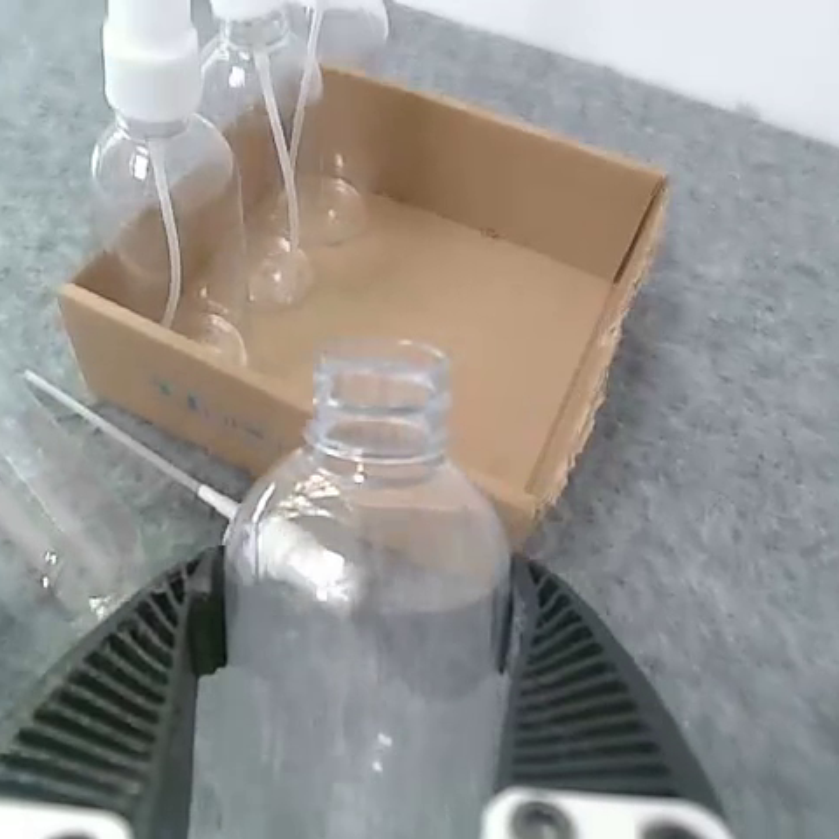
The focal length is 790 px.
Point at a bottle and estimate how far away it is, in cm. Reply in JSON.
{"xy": [170, 226], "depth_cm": 23.3}
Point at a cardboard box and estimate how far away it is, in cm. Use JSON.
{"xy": [507, 249], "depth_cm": 31.8}
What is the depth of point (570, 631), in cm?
10.8
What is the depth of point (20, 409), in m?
0.260
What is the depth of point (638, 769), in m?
0.083
